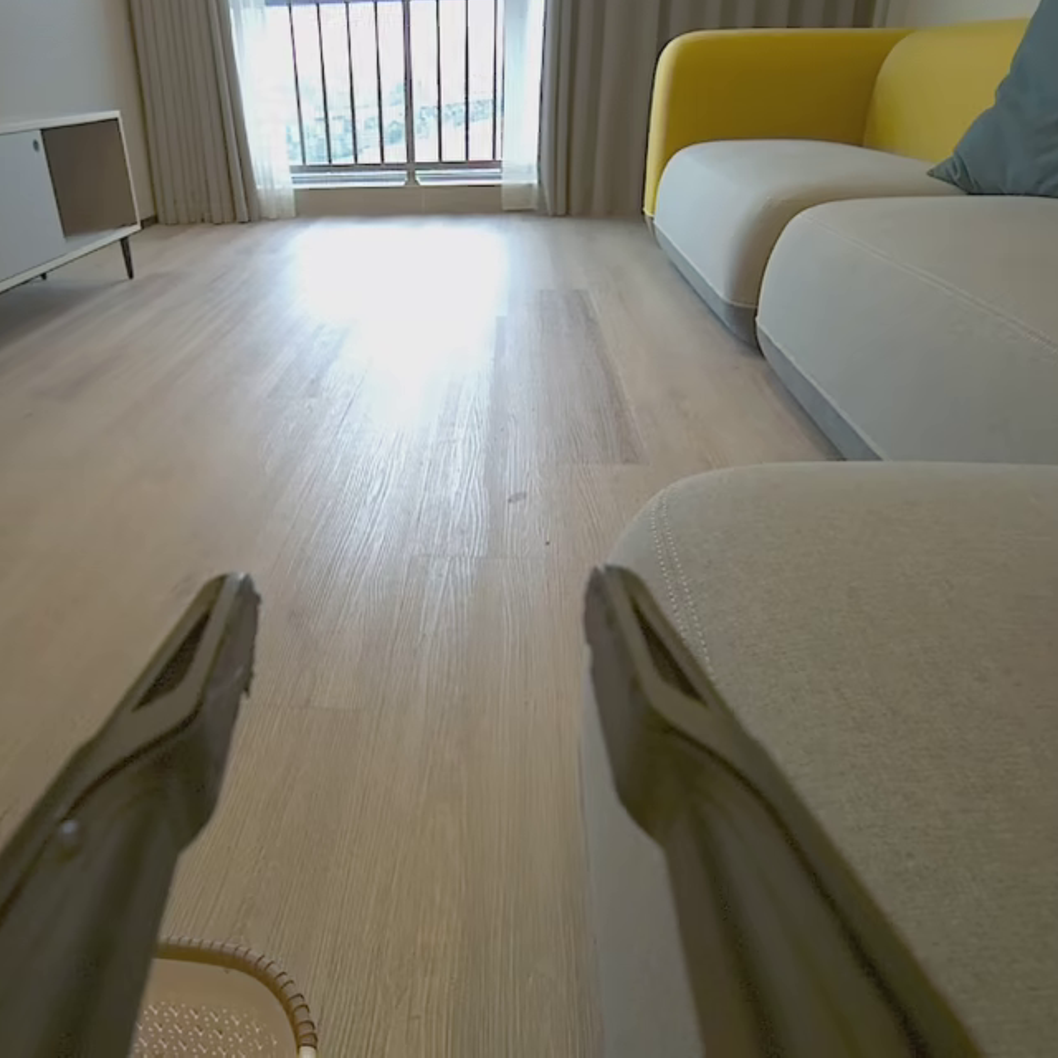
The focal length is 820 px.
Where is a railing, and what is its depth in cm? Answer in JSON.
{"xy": [389, 30], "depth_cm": 351.0}
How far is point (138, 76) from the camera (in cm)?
341.5
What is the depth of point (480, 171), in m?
3.754
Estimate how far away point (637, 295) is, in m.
2.287
